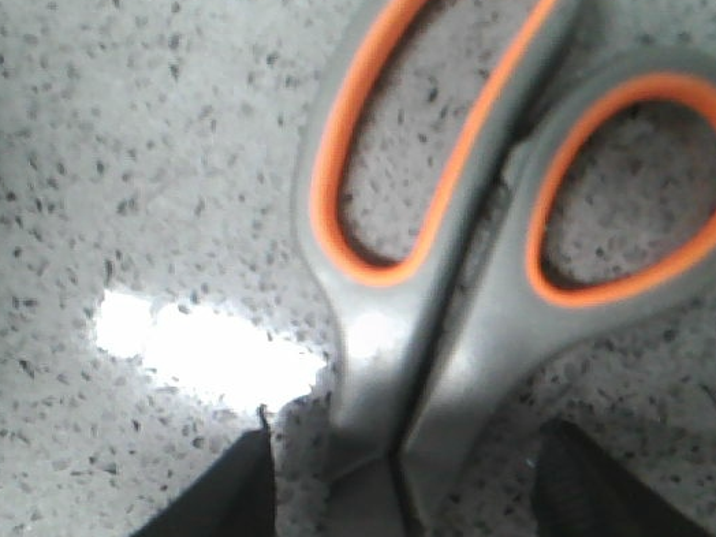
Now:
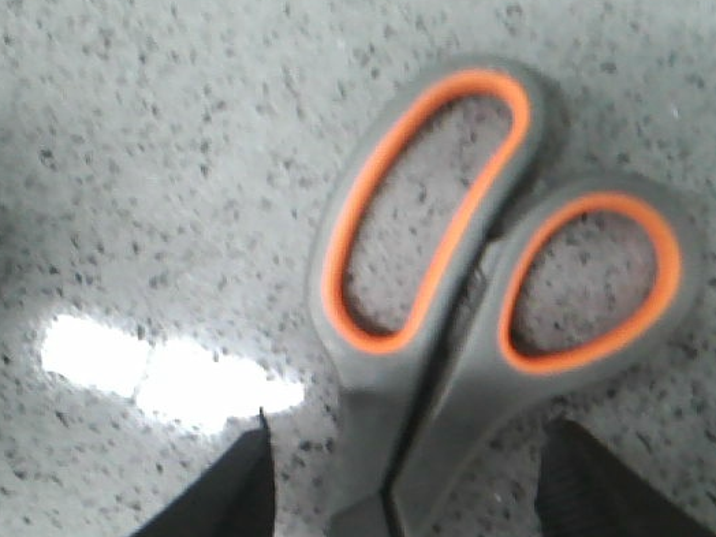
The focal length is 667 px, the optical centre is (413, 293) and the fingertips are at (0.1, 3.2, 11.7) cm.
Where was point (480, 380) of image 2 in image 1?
[504, 320]
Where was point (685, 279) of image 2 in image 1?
out of view
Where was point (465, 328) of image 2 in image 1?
[485, 256]
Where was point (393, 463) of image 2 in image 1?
[401, 421]
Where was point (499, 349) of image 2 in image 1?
[526, 281]
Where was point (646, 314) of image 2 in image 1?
[712, 236]
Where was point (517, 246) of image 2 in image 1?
[547, 151]
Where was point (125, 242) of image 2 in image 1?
[88, 161]
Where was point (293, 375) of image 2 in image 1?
[284, 316]
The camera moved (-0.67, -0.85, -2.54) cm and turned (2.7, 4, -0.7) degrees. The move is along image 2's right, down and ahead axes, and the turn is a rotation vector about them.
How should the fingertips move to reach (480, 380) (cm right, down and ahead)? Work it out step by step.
In image 1: (504, 320)
Lens distortion: small
Without the rotation = (504, 320) rotated by (-2.7, -4, 0.7) degrees = (457, 352)
Disparity in y = 352 - 380 = -28 px
Pixels from centre = 352 - 293 = 59 px
Depth = (focal length * move down - pixels from centre * move ahead) / disparity = (667 * (-0.85) - 59 * (-2.54)) / (-28) = (-566.95 - (-149.86)) / (-28) = -417.09 / (-28) = 14.9 cm
Right of the camera = (x - centre x) * depth / focal length = (480 - 413) * 14.9 / 667 = 1.5 cm
Down from the camera = (y - centre y) * depth / focal length = (380 - 293) * 14.9 / 667 = 1.9 cm
Offset = (right, down, depth) - fingertips = (1.5, 1.9, 14.9) - (0.1, 3.2, 11.7) = (1.4, -1.3, 3.2) cm
Between the fingers? no
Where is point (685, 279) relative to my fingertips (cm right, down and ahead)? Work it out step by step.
In image 1: out of view, so can't triangulate
Estimated depth ~ 13.7 cm
Right of the camera = (x - centre x) * depth / focal length = (685 - 413) * 13.7 / 667 = 5.6 cm
Down from the camera = (y - centre y) * depth / focal length = (279 - 293) * 13.7 / 667 = -0.3 cm
Offset = (right, down, depth) - fingertips = (5.6, -0.3, 13.7) - (0.1, 3.2, 11.7) = (5.5, -3.5, 2.0) cm
Between the fingers? no
